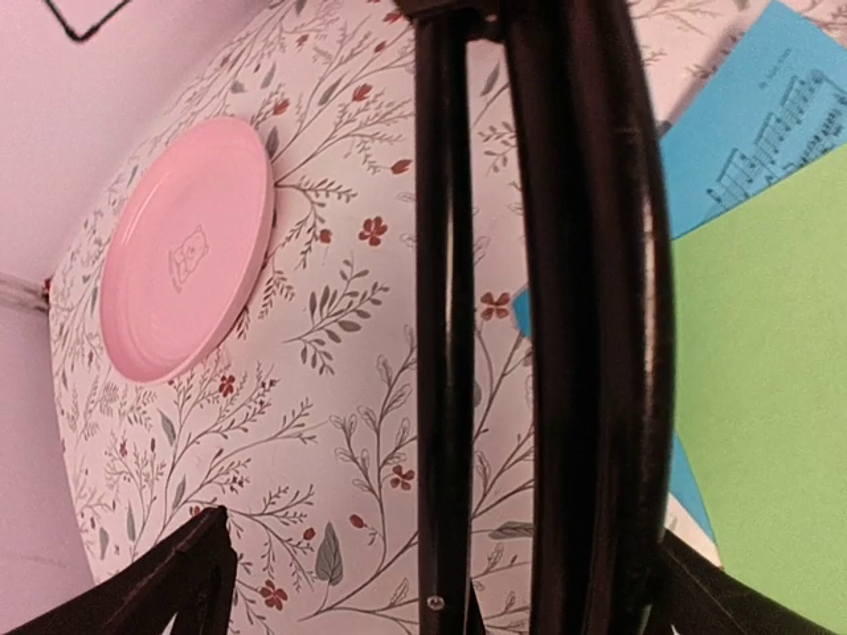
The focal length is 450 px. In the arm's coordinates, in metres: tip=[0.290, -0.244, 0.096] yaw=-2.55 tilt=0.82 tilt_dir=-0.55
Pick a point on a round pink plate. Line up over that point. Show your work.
Round pink plate: pixel (189, 241)
Spot straight below the gripper: (511, 493)
Offset right in the picture ~ -0.223 m
Offset up in the picture ~ 0.156 m
Picture right, in the arm's axes = (cos(yaw), sin(yaw)) = (cos(-2.55), sin(-2.55)) = (-0.830, -0.558)
Picture up, in the arm's axes = (-sin(yaw), cos(yaw)) = (0.558, -0.830)
Move = offset right * picture right + offset up * picture up = -0.223 * (-0.830, -0.558) + 0.156 * (0.558, -0.830) = (0.272, -0.005) m
Goal = tip + move = (0.290, -0.244) + (0.272, -0.005) = (0.562, -0.249) m
Length of the move = sqrt(0.272**2 + (-0.005)**2) = 0.272 m
Lined up before the move (within 0.02 m)? 0.272 >= 0.02, so no
